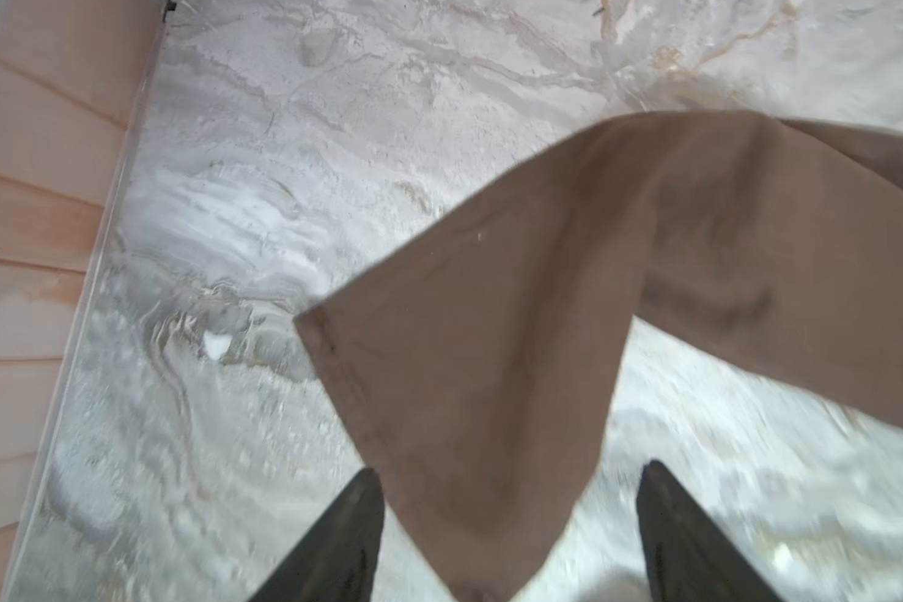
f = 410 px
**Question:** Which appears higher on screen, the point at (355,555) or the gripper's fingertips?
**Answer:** the gripper's fingertips

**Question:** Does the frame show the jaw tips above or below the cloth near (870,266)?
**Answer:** below

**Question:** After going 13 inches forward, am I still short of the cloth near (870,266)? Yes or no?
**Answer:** no

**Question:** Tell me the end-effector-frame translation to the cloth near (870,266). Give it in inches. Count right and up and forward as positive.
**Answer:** (8.6, -1.1, 6.0)

